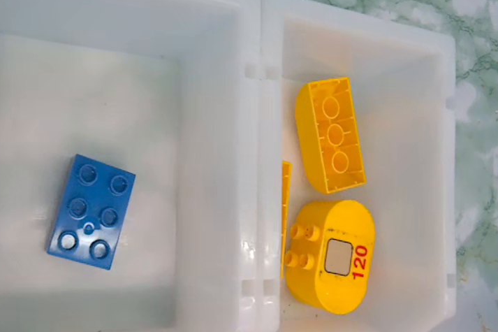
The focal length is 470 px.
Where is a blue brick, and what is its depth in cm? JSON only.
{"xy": [91, 218], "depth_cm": 23.3}
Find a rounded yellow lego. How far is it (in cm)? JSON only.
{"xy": [328, 258], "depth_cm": 27.1}
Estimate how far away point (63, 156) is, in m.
0.248
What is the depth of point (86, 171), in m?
0.233
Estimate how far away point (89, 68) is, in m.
0.254
